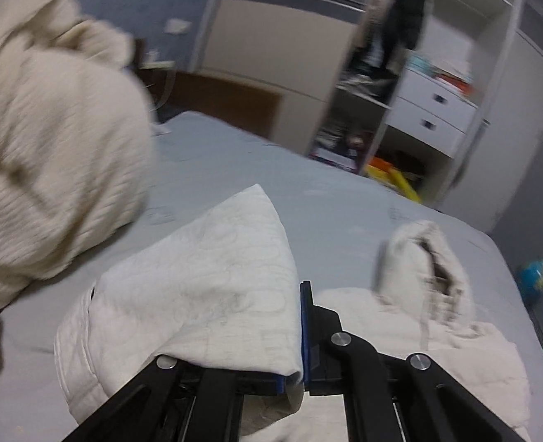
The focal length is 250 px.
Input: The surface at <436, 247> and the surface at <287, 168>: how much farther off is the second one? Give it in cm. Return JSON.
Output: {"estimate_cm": 29.8}
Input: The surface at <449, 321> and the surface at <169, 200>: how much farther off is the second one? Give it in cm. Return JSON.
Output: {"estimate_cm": 18.3}
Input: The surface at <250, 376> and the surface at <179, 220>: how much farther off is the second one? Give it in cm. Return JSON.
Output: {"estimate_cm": 41.5}
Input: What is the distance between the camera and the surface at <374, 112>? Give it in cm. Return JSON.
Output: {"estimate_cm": 138.2}
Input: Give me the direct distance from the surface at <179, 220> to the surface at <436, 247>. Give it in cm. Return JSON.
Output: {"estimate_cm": 54.8}
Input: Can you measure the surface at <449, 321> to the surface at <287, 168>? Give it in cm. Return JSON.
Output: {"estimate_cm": 60.5}
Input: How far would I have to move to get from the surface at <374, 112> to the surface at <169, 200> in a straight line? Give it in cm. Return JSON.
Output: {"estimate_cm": 136.1}
